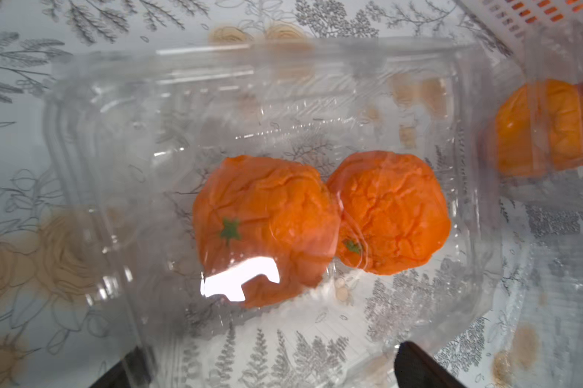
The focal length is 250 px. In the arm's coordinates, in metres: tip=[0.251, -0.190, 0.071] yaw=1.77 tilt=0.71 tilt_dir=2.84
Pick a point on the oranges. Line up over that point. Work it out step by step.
Oranges: at (267, 229)
Spot straight below the gripper: (235, 318)
Gap right in the picture ≈ 0.001 m
Gap up in the picture ≈ 0.045 m
Picture right, in the arm's axes = (cos(yaw), sin(yaw)) = (cos(1.77), sin(1.77)) = (-0.198, 0.980)
Picture up, in the arm's axes = (-sin(yaw), cos(yaw)) = (-0.980, -0.198)
Move = gap right × picture right + gap up × picture up = 0.001 × (-0.198, 0.980) + 0.045 × (-0.980, -0.198) = (-0.044, -0.008) m
New position = tip + move = (0.251, -0.190) + (-0.044, -0.008) = (0.207, -0.198) m
Length of the move = √((-0.044)² + (-0.008)²) = 0.045 m
Lined up before the move (within 0.02 m)? 0.045 ≥ 0.02, so no
